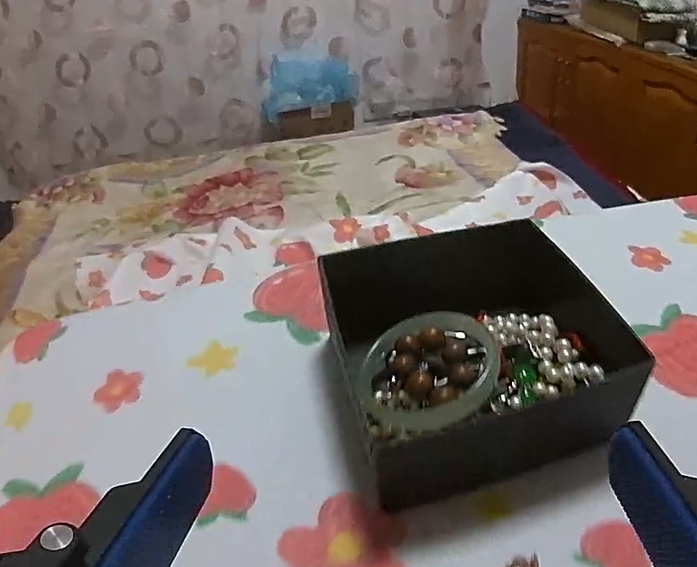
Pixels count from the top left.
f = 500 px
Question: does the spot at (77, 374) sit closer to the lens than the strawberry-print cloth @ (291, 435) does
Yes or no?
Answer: no

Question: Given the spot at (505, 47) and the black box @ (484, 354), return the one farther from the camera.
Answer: the spot at (505, 47)

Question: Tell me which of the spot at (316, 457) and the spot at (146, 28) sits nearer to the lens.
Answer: the spot at (316, 457)

